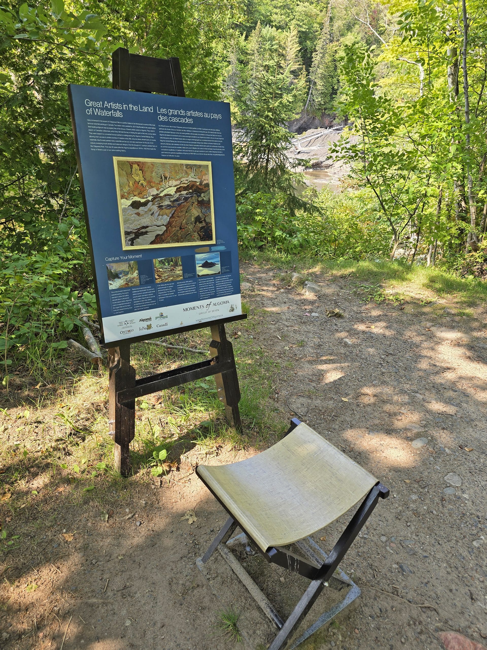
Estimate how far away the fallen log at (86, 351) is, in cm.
359.6
